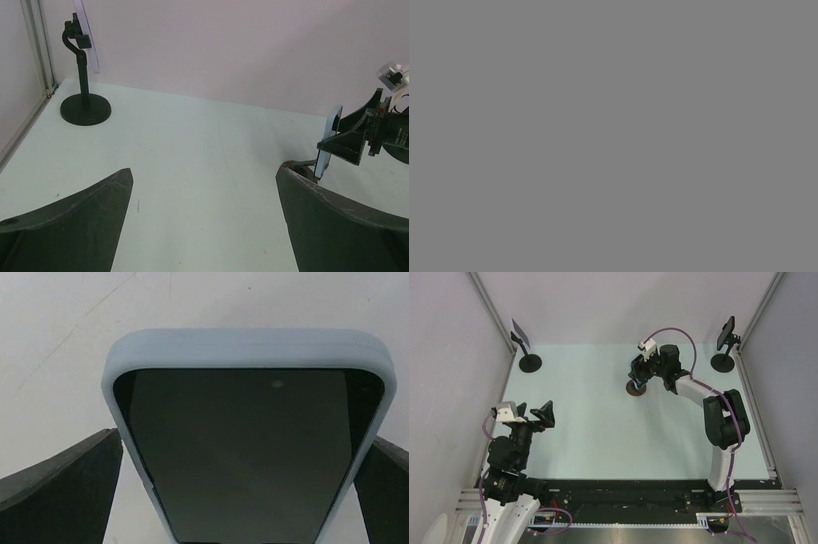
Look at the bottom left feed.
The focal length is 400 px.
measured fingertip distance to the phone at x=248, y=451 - 2.7 centimeters
